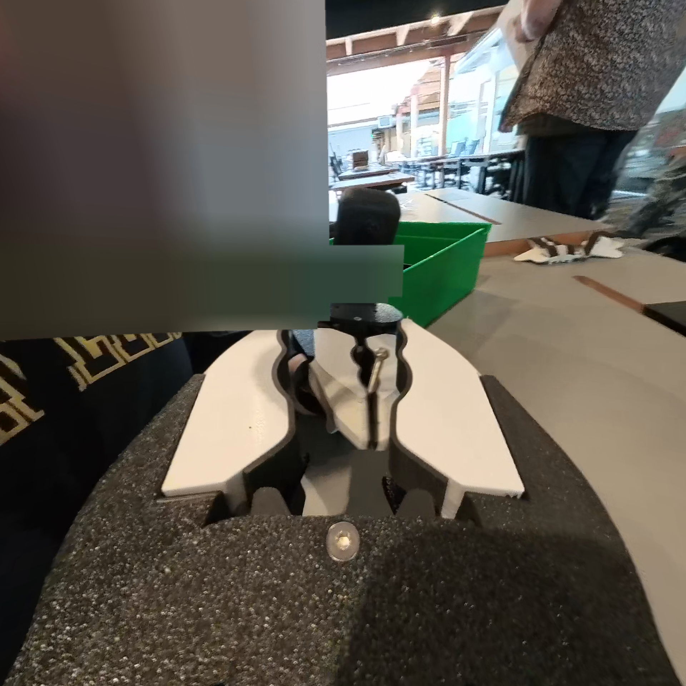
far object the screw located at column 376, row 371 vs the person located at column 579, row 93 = the person
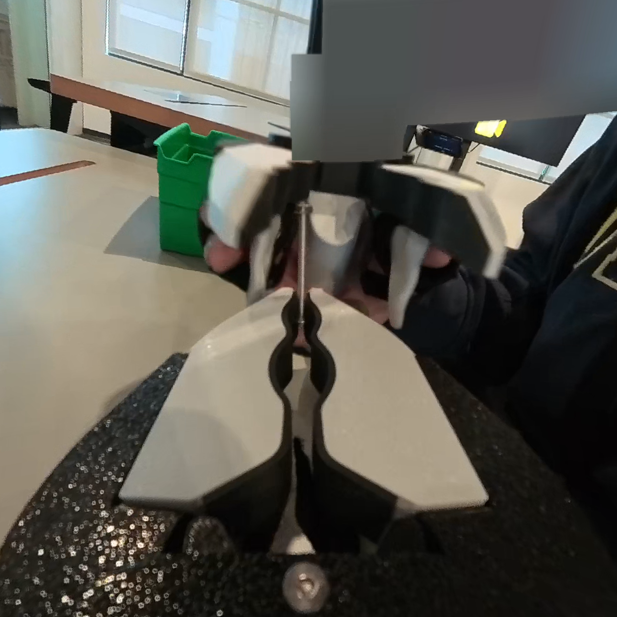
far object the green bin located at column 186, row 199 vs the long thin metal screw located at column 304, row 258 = the green bin
